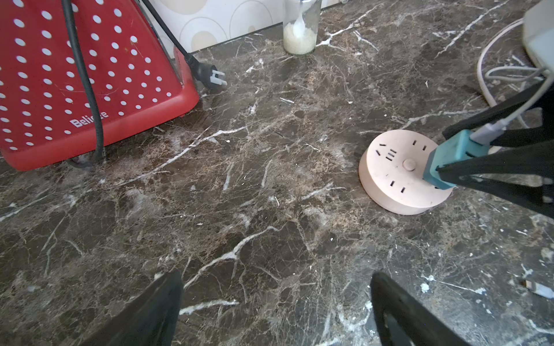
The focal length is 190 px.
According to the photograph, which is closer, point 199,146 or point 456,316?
point 456,316

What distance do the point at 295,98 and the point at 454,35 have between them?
1.123 feet

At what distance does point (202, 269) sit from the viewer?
0.229 meters

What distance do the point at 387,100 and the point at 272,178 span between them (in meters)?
0.226

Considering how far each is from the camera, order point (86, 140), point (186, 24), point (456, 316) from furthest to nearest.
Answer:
point (186, 24), point (86, 140), point (456, 316)

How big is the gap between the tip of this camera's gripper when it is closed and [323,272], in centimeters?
14.9

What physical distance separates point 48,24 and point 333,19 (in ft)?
1.475

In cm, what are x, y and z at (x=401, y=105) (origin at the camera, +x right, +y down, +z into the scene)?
(20.3, -10.0, 31.2)

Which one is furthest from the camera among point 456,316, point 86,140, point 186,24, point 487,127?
point 186,24

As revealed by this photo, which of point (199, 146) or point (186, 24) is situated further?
point (186, 24)

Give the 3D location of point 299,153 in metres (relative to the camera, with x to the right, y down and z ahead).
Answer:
(0.036, -0.026, 0.286)

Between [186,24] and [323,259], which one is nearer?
[323,259]

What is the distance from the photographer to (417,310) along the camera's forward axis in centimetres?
6.9

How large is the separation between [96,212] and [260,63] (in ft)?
1.127

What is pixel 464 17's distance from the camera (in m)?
0.396

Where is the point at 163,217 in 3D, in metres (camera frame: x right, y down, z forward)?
(-0.148, 0.056, 0.257)

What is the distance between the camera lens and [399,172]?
23.5 centimetres

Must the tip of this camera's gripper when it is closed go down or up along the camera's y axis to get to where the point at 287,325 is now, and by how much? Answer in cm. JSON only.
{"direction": "down", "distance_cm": 10.0}

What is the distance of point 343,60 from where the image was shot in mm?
362

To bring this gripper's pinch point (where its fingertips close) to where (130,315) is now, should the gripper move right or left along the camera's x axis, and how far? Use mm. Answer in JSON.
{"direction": "left", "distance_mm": 50}

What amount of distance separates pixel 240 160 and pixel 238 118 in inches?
2.91

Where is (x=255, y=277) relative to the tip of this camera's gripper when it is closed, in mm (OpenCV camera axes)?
(-23, 63, 128)

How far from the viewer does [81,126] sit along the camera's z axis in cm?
26.6

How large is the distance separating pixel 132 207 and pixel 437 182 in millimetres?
372

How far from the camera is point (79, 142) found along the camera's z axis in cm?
27.6

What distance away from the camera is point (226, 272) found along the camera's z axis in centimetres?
22.7

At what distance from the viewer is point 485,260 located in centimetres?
21.8
